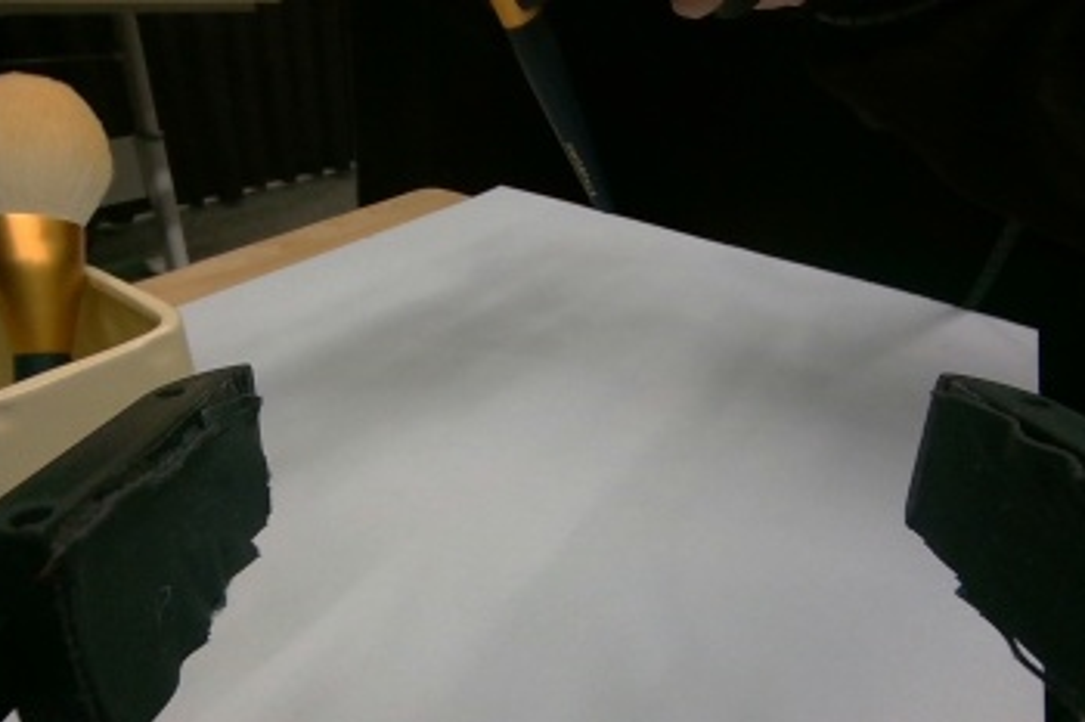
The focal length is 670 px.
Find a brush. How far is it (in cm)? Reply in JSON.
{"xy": [29, 140], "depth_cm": 21.6}
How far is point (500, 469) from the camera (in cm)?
33.1
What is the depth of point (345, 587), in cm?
26.5
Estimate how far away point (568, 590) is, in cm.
27.2
